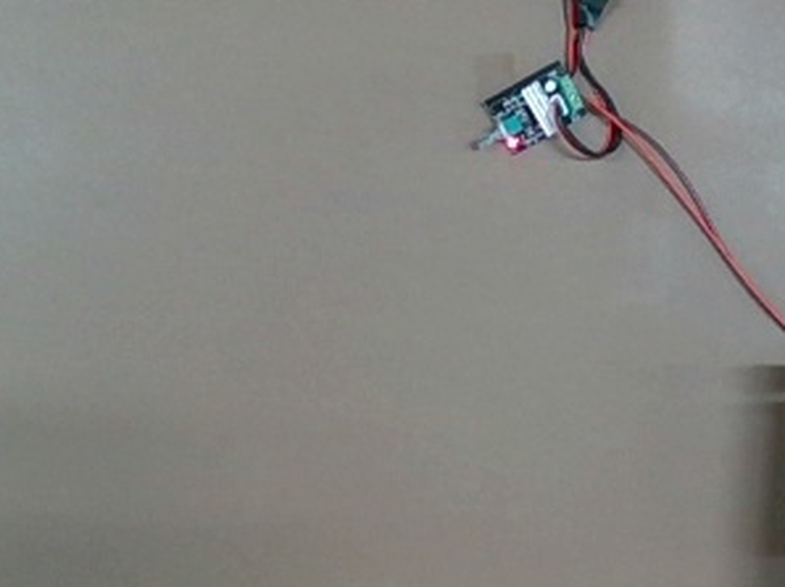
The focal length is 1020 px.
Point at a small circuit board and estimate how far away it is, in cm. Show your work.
Pixel: (541, 103)
Edge pixels: (477, 141), (576, 86)
Size in the image = √((576 - 477)² + (141 - 86)²) = 113 px
True size ≈ 6.4 cm
Depth = focal length · true size / size in the image = 1020 · 6.4 / 113 = 57.8 cm
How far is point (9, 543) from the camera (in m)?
0.606
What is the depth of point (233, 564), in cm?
61.3
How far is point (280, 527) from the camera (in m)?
0.612
